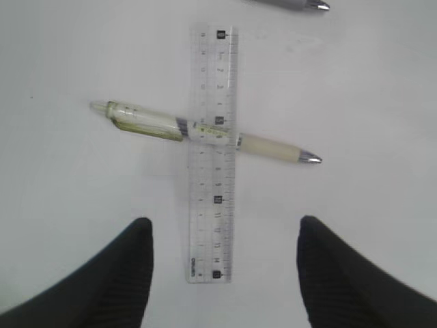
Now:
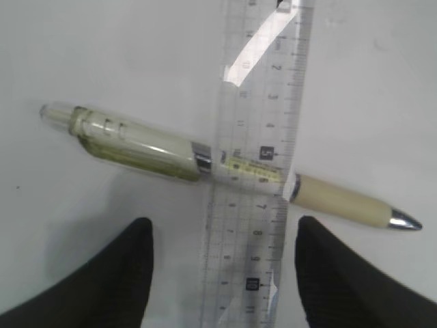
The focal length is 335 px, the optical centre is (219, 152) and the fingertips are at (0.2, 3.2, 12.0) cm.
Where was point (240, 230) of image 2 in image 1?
[207, 167]
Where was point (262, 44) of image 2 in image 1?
[211, 57]
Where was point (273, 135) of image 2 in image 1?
[222, 109]
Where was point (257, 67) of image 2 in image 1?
[209, 71]
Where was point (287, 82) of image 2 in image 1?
[227, 78]
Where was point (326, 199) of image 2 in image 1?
[257, 146]
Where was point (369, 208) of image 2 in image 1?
[285, 150]
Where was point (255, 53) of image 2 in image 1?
[207, 63]
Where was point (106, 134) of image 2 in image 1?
[126, 116]
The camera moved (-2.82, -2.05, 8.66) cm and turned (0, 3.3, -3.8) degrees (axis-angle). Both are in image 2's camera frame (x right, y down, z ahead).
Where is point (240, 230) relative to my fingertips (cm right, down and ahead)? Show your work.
Same point in image 1: (207, 167)
Lens distortion: small
Without the rotation = (207, 167) rotated by (0, -3.3, 3.8) degrees = (187, 166)
Shift in y = 166 - 230 = -64 px
Pixels from centre = 166 - 152 = 14 px
Depth = (focal length * move down - pixels from centre * move ahead) / shift = (335 * (-2.05) - 14 * 8.66) / (-64) = (-686.75 - 121.24) / (-64) = -807.99 / (-64) = 12.6 cm
Right of the camera = (x - centre x) * depth / focal length = (240 - 219) * 12.6 / 335 = 0.8 cm
Down from the camera = (y - centre y) * depth / focal length = (230 - 152) * 12.6 / 335 = 2.9 cm
From the fingertips = (right, down, depth) - fingertips = (0.8, 2.9, 12.6) - (0.2, 3.2, 12.0) = (0.6, -0.3, 0.6) cm
Would closing now pinch that exact spot? maybe
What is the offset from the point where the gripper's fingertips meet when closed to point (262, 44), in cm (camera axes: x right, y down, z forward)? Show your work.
Same point in image 1: (211, 57)
Lens distortion: small
Without the rotation = (211, 57) rotated by (0, -3.3, 3.8) degrees = (198, 56)
Shift in x = 198 - 262 = -64 px
Pixels from centre = 198 - 219 = -21 px
Depth = (focal length * move right - pixels from centre * move ahead) / shift = (335 * (-2.82) - (-21) * 8.66) / (-64) = (-944.7 - (-181.86)) / (-64) = -762.84 / (-64) = 11.9 cm
Right of the camera = (x - centre x) * depth / focal length = (262 - 219) * 11.9 / 335 = 1.5 cm
Down from the camera = (y - centre y) * depth / focal length = (44 - 152) * 11.9 / 335 = -3.8 cm
From the fingertips = (right, down, depth) - fingertips = (1.5, -3.8, 11.9) - (0.2, 3.2, 12.0) = (1.3, -7.0, -0.1) cm
Would closing now pinch that exact spot? no
